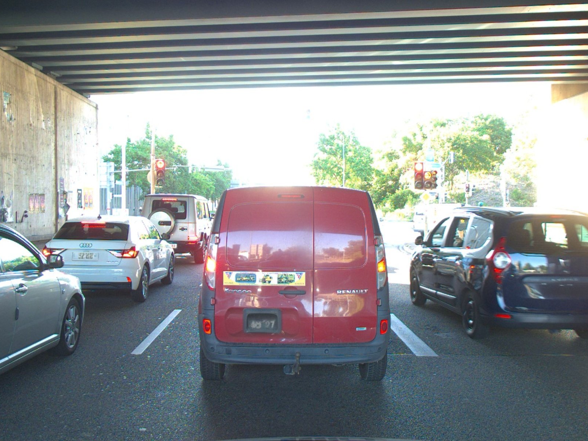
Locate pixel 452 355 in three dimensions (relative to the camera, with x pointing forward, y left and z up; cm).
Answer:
(651, -174, -141)

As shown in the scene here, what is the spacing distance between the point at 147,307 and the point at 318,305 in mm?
5289

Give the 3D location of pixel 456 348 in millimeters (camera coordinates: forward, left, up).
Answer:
(6868, -1876, -1418)

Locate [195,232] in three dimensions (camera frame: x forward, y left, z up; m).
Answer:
(17.07, 2.83, -0.31)

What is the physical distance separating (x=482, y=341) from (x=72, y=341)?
480cm

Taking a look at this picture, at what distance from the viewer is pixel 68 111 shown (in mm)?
17300

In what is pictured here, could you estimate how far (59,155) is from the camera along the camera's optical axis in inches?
652

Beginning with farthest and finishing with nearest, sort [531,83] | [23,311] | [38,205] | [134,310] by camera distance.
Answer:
[531,83]
[38,205]
[134,310]
[23,311]

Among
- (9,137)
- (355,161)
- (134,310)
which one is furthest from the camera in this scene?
(355,161)

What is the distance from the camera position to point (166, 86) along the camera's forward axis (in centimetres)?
1855

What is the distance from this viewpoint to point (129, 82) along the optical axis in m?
18.5

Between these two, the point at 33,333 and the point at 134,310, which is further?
the point at 134,310

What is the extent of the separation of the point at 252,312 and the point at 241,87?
1499 cm

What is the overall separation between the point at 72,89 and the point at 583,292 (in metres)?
16.7

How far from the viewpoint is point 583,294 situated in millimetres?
6571

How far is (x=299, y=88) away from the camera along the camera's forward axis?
19.0 m

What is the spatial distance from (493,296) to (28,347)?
498cm

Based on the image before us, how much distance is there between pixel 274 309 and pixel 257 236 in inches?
24.1

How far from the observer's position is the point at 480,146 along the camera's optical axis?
69.1 metres

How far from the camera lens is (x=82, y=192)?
60.2ft

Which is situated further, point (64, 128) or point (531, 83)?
point (531, 83)

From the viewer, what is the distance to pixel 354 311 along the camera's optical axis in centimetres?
505

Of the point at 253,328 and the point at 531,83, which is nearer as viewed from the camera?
the point at 253,328
